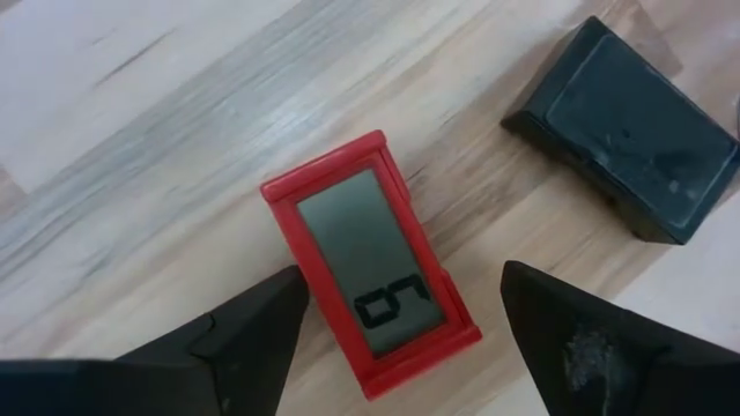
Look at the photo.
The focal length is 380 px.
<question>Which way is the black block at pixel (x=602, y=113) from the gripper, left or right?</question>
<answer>right</answer>
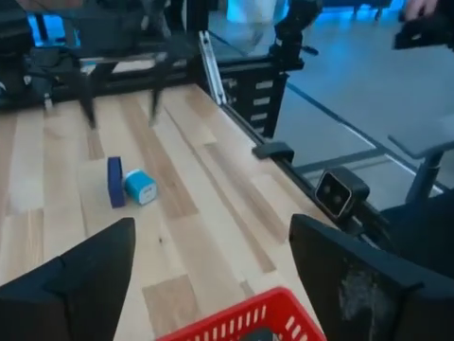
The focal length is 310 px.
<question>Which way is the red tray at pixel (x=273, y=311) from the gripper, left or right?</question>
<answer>right</answer>
